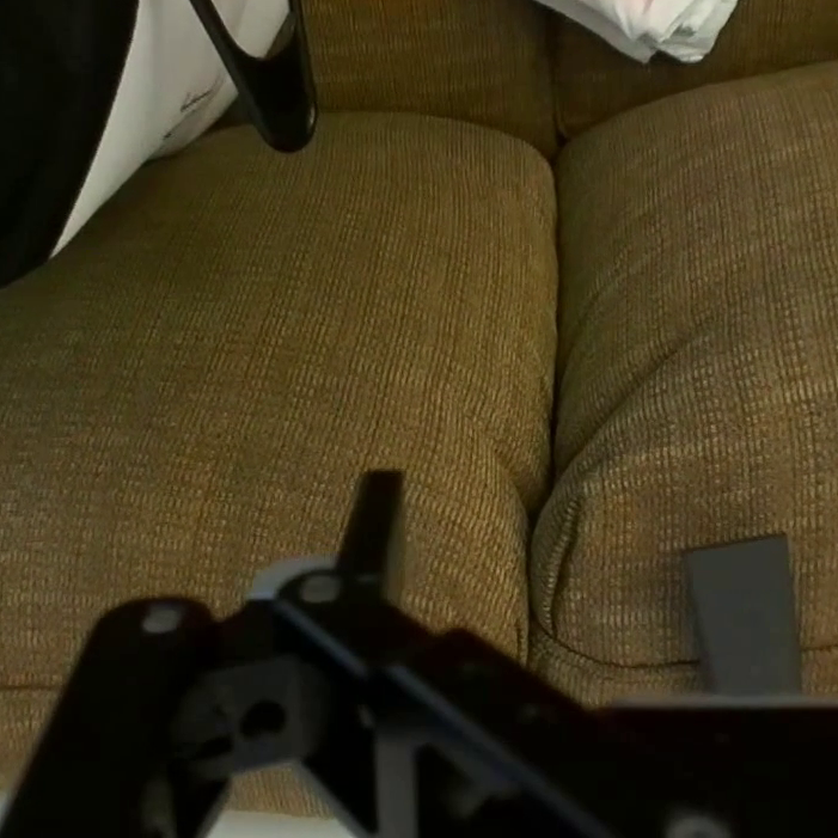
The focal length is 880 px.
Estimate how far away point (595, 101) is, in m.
0.683
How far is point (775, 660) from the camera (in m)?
0.410
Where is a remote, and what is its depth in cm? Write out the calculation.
Position in the image: (745, 617)
Edges: (688, 627), (796, 616)
Span in the image = sqrt((796 - 688)^2 + (627 - 616)^2) = 109 px
Real span ≈ 5.0 cm
Distance from the camera = focal length * real span / span in the image = 880 * 5.0 / 109 = 40.4 cm
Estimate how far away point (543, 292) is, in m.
0.564
